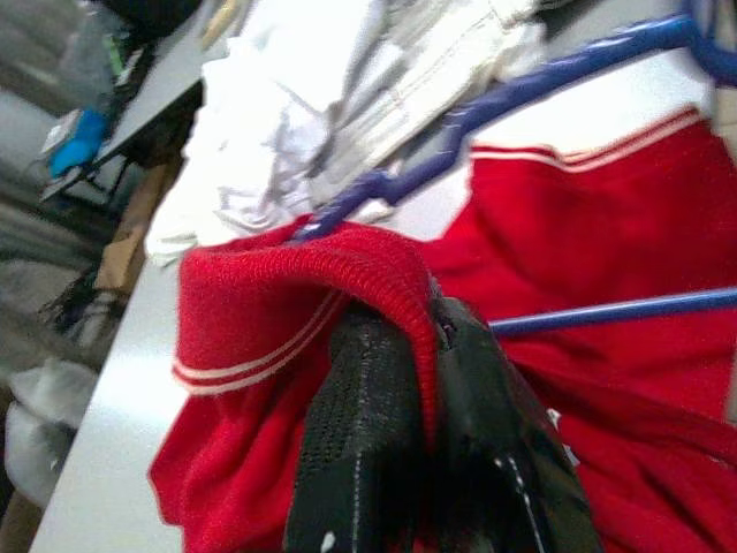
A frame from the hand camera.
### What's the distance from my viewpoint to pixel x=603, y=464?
14.5 cm

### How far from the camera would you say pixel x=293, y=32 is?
36.9 cm

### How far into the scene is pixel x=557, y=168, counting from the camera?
22.5 cm

